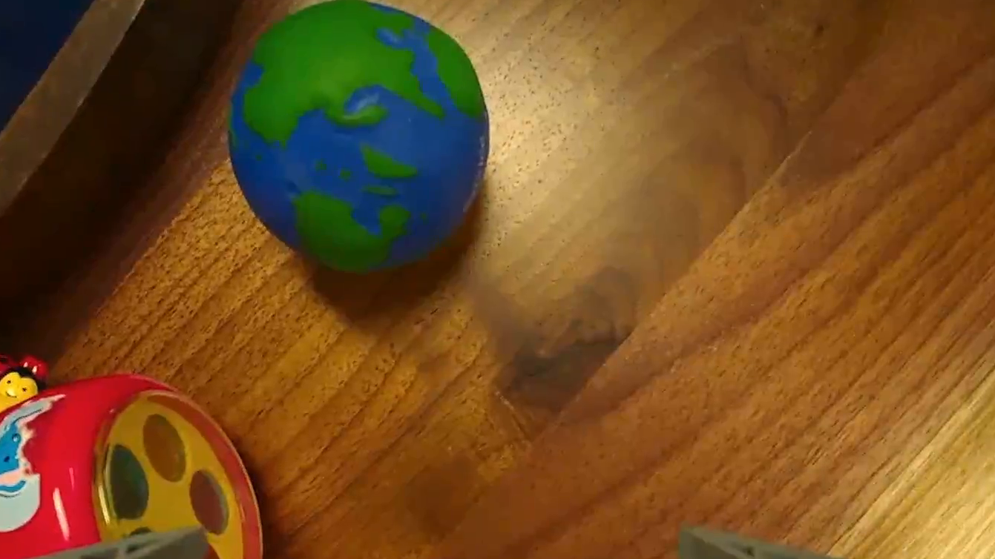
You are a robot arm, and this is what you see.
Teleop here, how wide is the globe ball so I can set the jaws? Approx. 60 mm
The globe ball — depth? Approx. 149 mm
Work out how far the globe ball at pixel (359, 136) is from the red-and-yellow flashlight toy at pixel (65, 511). Approx. 97 mm
